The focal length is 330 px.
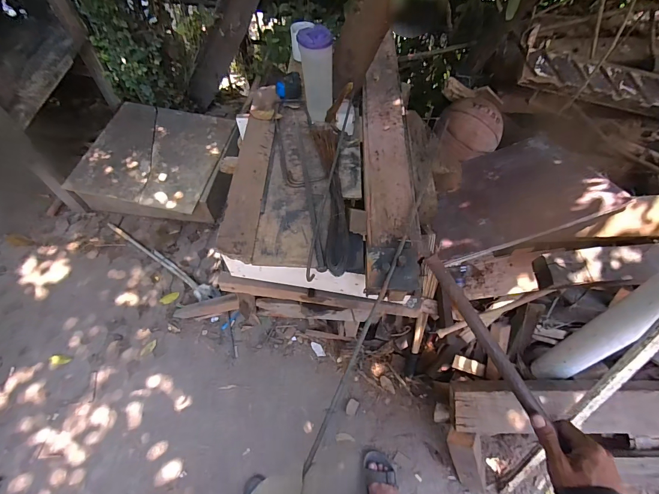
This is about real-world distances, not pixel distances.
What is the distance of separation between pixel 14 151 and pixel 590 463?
6.340 ft

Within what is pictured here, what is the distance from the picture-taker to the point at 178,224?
1612 mm

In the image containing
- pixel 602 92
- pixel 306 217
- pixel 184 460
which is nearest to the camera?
pixel 306 217

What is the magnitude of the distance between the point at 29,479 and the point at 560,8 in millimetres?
2427

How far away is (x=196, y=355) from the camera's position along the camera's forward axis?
1333mm

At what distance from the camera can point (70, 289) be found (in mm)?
1432

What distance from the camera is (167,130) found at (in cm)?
166.6

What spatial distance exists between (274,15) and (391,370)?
1599 mm

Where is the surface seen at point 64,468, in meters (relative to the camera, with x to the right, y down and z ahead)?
(-0.903, 0.755, 1.138)

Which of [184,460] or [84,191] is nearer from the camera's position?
[184,460]

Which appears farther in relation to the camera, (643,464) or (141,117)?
(141,117)

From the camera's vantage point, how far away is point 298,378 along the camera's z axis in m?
1.308

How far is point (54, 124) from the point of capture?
1.685 meters

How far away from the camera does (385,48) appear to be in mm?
1064

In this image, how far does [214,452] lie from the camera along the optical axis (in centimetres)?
118.4

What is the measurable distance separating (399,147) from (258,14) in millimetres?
1210

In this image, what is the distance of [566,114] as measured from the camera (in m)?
1.097

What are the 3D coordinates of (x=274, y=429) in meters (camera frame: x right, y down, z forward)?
(-0.201, 0.673, 1.230)

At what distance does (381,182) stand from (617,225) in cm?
67.5

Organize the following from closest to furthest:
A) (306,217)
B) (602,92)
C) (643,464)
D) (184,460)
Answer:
(306,217) → (643,464) → (602,92) → (184,460)

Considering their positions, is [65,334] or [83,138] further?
[83,138]

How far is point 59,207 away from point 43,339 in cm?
60.9

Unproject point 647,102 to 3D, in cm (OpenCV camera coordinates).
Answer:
(97.2, -44.0, 101.7)
